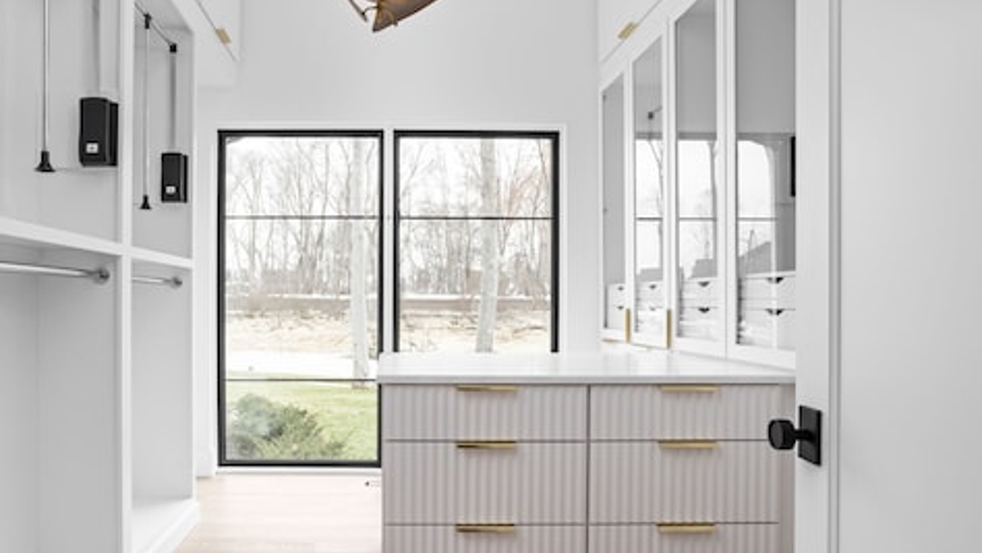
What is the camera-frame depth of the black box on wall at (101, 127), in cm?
259.4
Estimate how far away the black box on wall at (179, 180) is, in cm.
357.2
